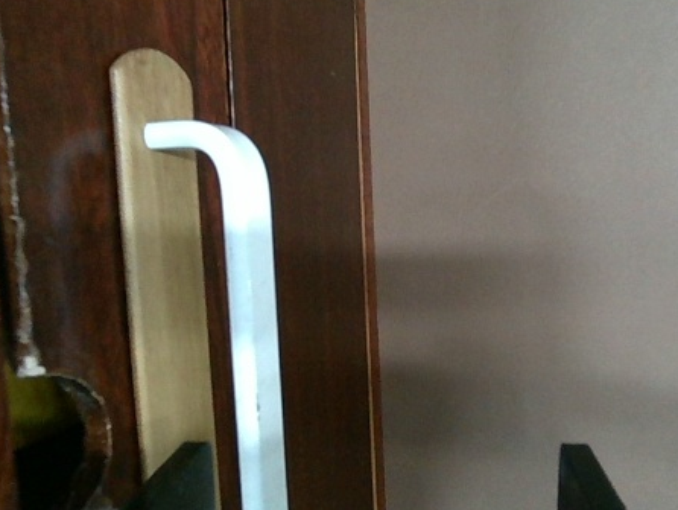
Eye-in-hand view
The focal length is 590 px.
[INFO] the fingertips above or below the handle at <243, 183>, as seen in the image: below
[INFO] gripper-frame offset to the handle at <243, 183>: left 0.037 meters, then up 0.081 meters, then back 0.002 meters
